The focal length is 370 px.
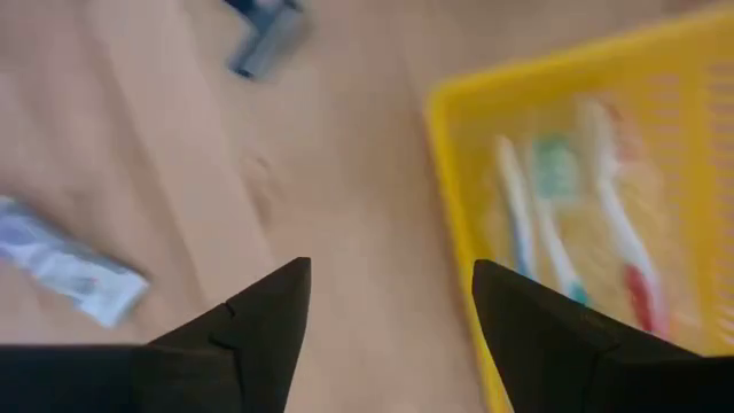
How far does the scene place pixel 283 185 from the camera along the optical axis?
185 millimetres

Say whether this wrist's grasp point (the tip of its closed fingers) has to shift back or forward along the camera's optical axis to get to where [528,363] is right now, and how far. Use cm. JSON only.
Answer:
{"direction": "back", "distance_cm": 3.2}

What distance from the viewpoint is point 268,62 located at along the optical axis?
17.3 cm

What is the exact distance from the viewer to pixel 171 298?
20.2 cm

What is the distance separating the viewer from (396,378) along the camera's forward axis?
0.21 metres

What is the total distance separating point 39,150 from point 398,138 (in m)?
0.18

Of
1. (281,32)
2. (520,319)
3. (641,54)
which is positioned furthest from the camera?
(281,32)

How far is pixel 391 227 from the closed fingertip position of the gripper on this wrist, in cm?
8.0

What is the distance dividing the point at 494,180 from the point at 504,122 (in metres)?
0.03

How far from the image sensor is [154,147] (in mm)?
183

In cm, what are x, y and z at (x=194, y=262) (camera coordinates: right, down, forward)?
(-9.0, 2.8, 19.7)

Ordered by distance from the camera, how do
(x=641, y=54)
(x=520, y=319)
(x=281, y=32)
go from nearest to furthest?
(x=520, y=319) < (x=641, y=54) < (x=281, y=32)

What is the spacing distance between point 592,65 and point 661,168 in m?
0.06

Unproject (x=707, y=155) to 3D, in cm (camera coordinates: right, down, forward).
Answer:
(13.2, -2.0, 14.1)

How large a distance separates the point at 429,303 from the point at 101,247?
0.582ft

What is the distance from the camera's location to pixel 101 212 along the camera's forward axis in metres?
0.19

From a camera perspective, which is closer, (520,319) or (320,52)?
(520,319)

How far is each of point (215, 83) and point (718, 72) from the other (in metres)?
0.20

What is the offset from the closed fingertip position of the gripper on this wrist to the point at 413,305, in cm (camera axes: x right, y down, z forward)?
(1.5, 3.3, 8.9)

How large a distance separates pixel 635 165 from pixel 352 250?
0.13 metres

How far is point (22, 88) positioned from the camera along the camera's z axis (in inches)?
7.05

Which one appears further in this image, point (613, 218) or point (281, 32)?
point (281, 32)

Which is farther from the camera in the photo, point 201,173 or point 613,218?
point 201,173

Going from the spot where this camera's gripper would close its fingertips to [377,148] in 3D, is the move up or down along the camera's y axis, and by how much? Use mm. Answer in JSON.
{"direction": "up", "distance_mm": 47}

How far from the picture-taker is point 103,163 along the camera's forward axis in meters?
0.19

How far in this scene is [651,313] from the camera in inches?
5.53

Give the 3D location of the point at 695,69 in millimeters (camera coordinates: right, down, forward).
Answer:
(121, -51, 135)
